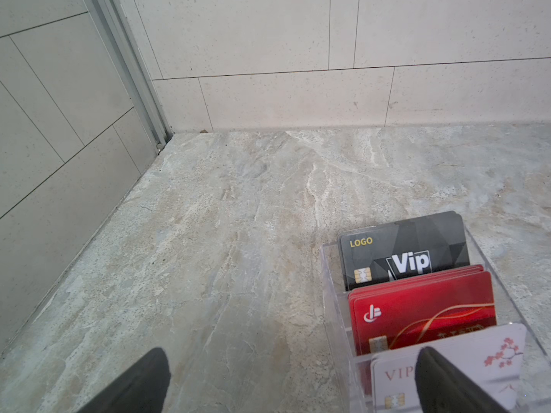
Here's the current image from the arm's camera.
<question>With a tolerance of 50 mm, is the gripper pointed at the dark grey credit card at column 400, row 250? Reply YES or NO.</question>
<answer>NO</answer>
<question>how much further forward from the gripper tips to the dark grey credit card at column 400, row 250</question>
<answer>About 8.2 cm, forward only.</answer>
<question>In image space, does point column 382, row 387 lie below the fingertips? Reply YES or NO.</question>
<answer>YES.</answer>
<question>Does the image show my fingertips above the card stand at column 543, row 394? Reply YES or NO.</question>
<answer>YES.</answer>
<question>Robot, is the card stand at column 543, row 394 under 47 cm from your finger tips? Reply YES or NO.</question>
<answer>YES</answer>
